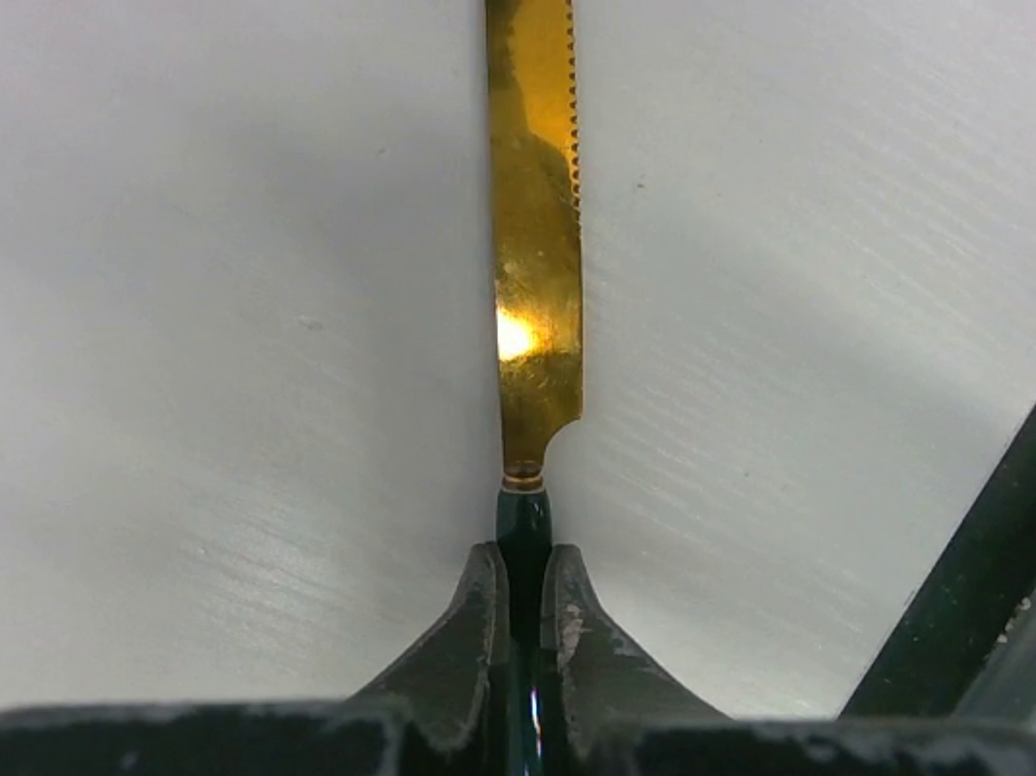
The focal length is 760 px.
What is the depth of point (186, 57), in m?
0.120
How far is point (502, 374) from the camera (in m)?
0.136
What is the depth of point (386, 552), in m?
0.145
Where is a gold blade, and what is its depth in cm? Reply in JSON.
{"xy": [535, 169], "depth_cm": 12.7}
